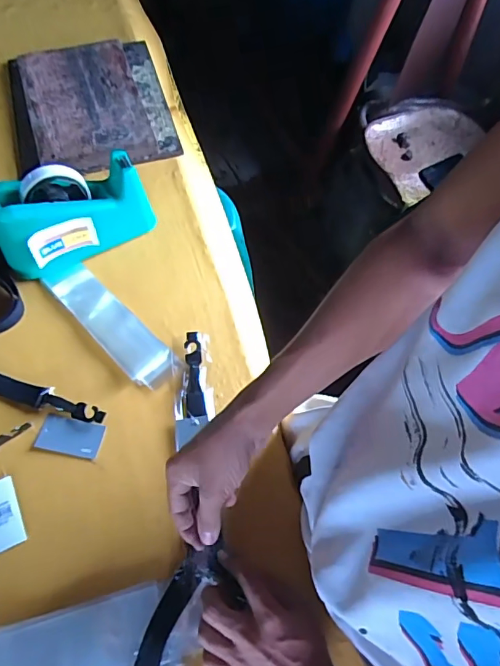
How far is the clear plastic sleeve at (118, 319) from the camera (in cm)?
60.3
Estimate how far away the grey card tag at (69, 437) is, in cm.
53.8
